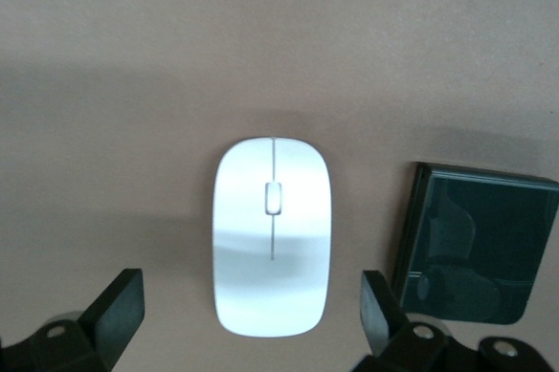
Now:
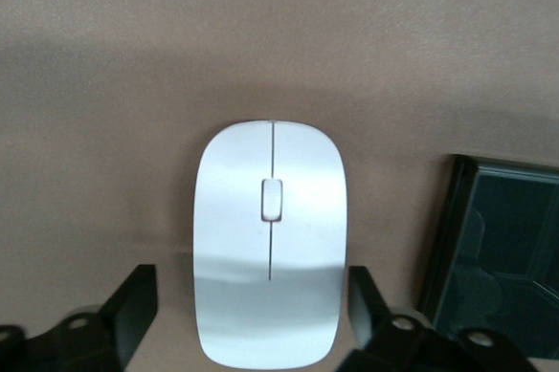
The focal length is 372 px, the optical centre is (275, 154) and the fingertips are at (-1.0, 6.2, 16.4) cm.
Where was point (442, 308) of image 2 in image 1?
[408, 284]
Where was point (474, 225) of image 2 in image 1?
[429, 217]
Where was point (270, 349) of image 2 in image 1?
[273, 317]
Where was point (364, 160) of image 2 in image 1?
[344, 167]
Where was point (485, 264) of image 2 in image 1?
[439, 249]
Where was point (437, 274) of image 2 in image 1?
[404, 258]
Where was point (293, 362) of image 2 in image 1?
[291, 331]
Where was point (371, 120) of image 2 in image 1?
[350, 136]
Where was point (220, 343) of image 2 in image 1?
[234, 312]
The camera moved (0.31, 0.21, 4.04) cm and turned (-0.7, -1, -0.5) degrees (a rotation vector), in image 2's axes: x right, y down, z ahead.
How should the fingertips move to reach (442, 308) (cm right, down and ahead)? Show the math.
In image 1: (408, 284)
Lens distortion: small
Corrected for the turn = (408, 284) rotated by (0.7, 1, 0.5) degrees = (414, 281)
Shift in x = 414 - 442 = -28 px
Pixels from centre = 414 - 275 = 139 px
Depth = (focal length * move right - pixels from centre * move ahead) / shift = (372 * 0.31 - 139 * 4.04) / (-28) = (115.32 - 561.56) / (-28) = -446.24 / (-28) = 15.9 cm
Right of the camera = (x - centre x) * depth / focal length = (442 - 275) * 15.9 / 372 = 7.1 cm
Down from the camera = (y - centre y) * depth / focal length = (308 - 154) * 15.9 / 372 = 6.6 cm
Offset = (right, down, depth) - fingertips = (7.1, 6.6, 15.9) - (-1.0, 6.2, 16.4) = (8.1, 0.4, -0.5) cm
Between the fingers? no
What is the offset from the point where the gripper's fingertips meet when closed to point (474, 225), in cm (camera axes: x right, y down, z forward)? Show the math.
In image 1: (429, 217)
Lens distortion: small
Corrected for the turn = (429, 217) rotated by (0.7, 1, 0.5) degrees = (436, 214)
Shift in x = 436 - 474 = -38 px
Pixels from centre = 436 - 275 = 161 px
Depth = (focal length * move right - pixels from centre * move ahead) / shift = (372 * 0.31 - 161 * 4.04) / (-38) = (115.32 - 650.44) / (-38) = -535.12 / (-38) = 14.1 cm
Right of the camera = (x - centre x) * depth / focal length = (474 - 275) * 14.1 / 372 = 7.5 cm
Down from the camera = (y - centre y) * depth / focal length = (225 - 154) * 14.1 / 372 = 2.7 cm
Offset = (right, down, depth) - fingertips = (7.5, 2.7, 14.1) - (-1.0, 6.2, 16.4) = (8.5, -3.5, -2.3) cm
Between the fingers? no
